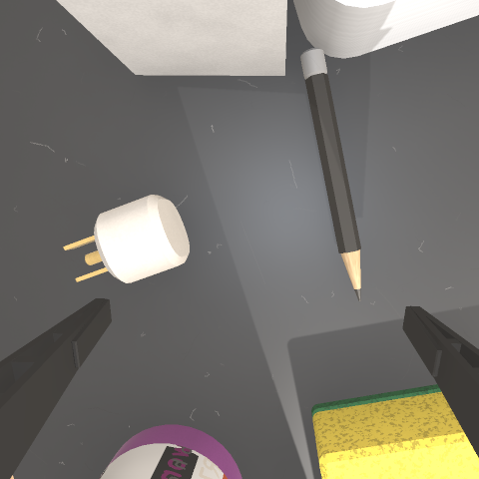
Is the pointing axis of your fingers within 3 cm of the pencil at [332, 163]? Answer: no
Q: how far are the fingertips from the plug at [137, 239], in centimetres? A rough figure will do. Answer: roughly 5 cm
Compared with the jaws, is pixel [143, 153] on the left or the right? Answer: left
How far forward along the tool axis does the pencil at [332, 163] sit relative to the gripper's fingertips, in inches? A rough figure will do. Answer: roughly 2 in
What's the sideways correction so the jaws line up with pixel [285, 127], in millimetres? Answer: right: 11 mm
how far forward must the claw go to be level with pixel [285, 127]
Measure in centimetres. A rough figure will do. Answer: roughly 6 cm
